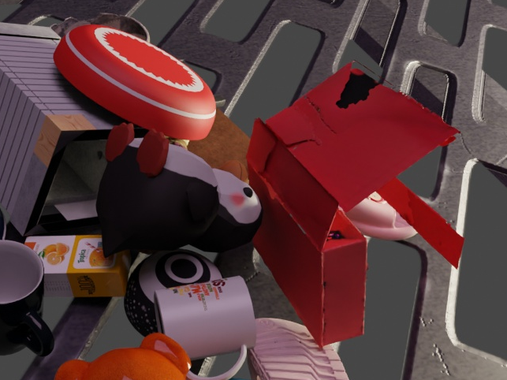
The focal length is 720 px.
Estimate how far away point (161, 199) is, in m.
0.860
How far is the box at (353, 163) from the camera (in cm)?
77.2
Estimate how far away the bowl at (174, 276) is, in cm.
81.2
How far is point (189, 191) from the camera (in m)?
0.725
